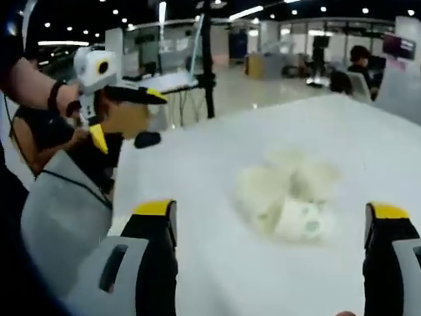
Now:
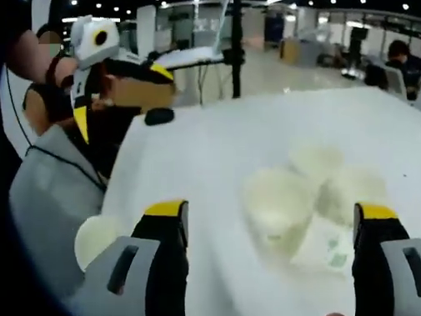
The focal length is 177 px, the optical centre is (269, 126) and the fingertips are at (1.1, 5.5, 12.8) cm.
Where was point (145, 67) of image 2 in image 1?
[141, 92]
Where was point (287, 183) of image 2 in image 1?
[266, 184]
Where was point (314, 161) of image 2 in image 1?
[288, 163]
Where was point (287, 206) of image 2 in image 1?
[269, 204]
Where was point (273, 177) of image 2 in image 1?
[255, 180]
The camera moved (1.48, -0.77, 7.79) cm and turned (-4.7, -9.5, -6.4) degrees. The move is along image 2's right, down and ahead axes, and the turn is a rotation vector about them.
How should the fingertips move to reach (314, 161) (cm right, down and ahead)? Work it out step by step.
Same point in image 1: (288, 163)
Lens distortion: small
Corrected for the turn = (288, 163) rotated by (4.7, 9.5, 6.4) degrees = (314, 153)
Parallax in y = 153 - 161 = -8 px, too small to triangulate
Depth ~ 22.7 cm
Right of the camera ~ 6.0 cm
Down from the camera ~ 4.6 cm
Offset = (right, down, depth) - fingertips = (6.0, 4.6, 22.7) - (1.1, 5.5, 12.8) = (4.9, -0.9, 9.9) cm
If I closed now, would that point be between the fingertips? no
